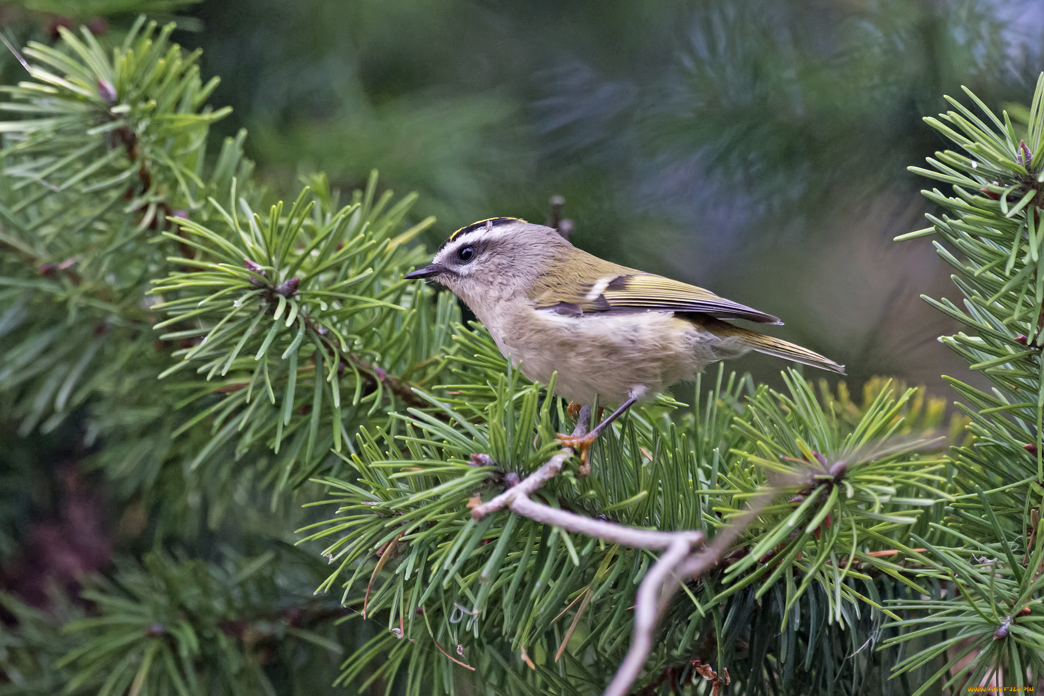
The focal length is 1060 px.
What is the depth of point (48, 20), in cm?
23.8
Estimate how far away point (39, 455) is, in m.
0.261
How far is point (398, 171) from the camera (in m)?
0.280
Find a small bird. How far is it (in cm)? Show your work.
Position in the image: (593, 317)
Endpoints: (408, 273), (843, 371)
Size in pixels = √((843 - 408)² + (371 - 273)²) = 446 px
Real size ≈ 9.3 cm
Depth = focal length · real size / size in pixels = 1060 · 9.3 / 446 = 22.1 cm
